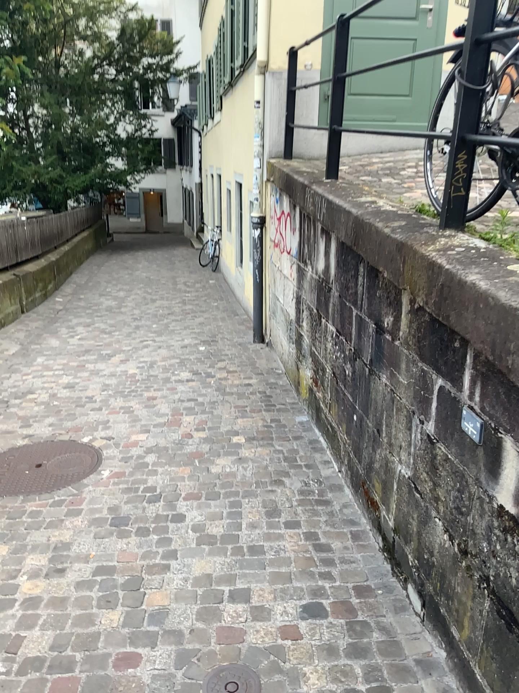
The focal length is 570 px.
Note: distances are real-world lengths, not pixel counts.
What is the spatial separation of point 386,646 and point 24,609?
1.37m

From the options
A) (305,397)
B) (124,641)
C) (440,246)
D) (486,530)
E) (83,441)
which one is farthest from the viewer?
(305,397)

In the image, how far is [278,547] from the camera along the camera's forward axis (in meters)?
2.60

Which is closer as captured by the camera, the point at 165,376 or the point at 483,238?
the point at 483,238

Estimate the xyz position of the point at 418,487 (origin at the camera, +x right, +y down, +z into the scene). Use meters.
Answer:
(0.60, 0.55, 2.13)

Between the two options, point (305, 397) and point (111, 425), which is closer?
point (111, 425)

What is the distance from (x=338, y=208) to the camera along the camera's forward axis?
292 centimetres

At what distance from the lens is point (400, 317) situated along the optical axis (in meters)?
2.25

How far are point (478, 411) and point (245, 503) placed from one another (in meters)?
1.63

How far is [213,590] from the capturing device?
2.32 m

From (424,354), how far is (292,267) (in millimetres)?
2593

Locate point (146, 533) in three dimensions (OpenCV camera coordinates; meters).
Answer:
(-0.53, 0.92, 2.72)

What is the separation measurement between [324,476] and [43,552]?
1517mm

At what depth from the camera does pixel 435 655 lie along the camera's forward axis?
1.94 meters

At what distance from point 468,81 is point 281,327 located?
10.2 feet

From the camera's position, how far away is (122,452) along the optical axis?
11.8 feet

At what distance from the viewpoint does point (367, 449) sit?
2768 mm

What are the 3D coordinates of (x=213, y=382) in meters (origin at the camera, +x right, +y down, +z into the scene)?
(-0.37, 0.36, 4.79)

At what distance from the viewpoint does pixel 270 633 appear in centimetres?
206

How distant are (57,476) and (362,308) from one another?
6.65 ft

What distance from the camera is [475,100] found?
202 centimetres

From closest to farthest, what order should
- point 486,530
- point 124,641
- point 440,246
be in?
1. point 486,530
2. point 440,246
3. point 124,641
